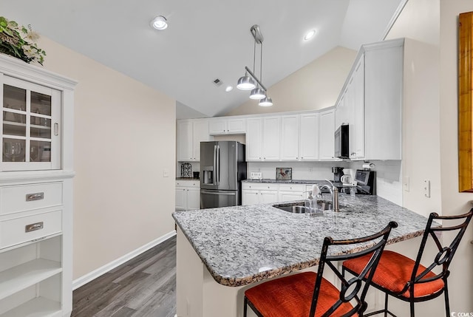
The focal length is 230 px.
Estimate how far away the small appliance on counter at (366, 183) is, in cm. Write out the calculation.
Edges: (365, 169), (365, 194)
Actual size ≈ 32.5 cm
Apparent size = 194 - 169 = 25 px
Depth = focal length × actual size / apparent size = 230 × 32.5 / 25 = 299.0 cm
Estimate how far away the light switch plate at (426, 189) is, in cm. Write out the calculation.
Edges: (426, 180), (427, 197)
Actual size ≈ 13.0 cm
Apparent size = √((427 - 426)² + (197 - 180)²) = 17 px
Depth = focal length × actual size / apparent size = 230 × 13.0 / 17 = 175.9 cm
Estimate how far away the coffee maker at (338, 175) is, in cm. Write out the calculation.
Edges: (337, 166), (337, 182)
Actual size ≈ 33.0 cm
Apparent size = 182 - 166 = 16 px
Depth = focal length × actual size / apparent size = 230 × 33.0 / 16 = 474.4 cm
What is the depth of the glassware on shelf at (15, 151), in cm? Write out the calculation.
Edges: (13, 139), (13, 161)
Actual size ≈ 15.1 cm
Apparent size = 161 - 139 = 22 px
Depth = focal length × actual size / apparent size = 230 × 15.1 / 22 = 157.9 cm
